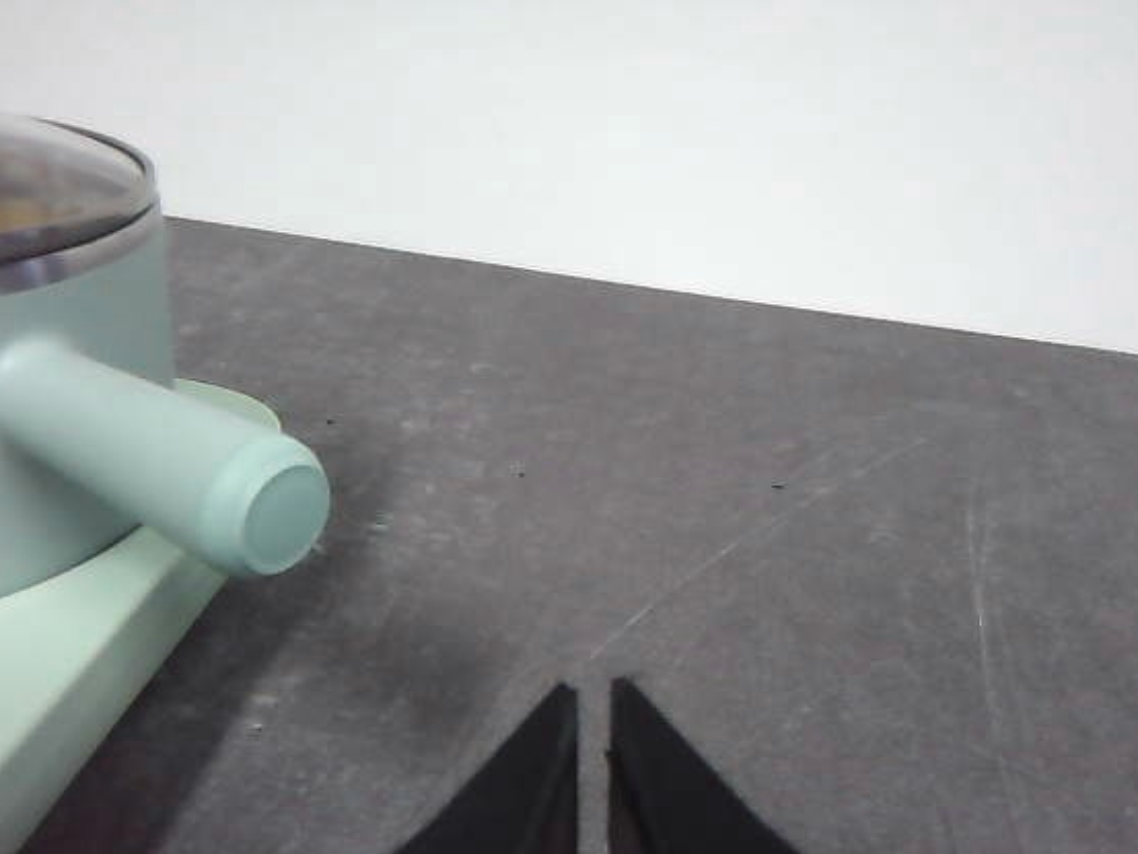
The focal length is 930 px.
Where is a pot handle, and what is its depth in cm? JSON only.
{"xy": [163, 459], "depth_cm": 19.4}
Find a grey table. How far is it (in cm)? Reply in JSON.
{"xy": [842, 558], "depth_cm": 41.2}
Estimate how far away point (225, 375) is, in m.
0.495
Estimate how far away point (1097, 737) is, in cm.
33.0
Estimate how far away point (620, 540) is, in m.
0.404
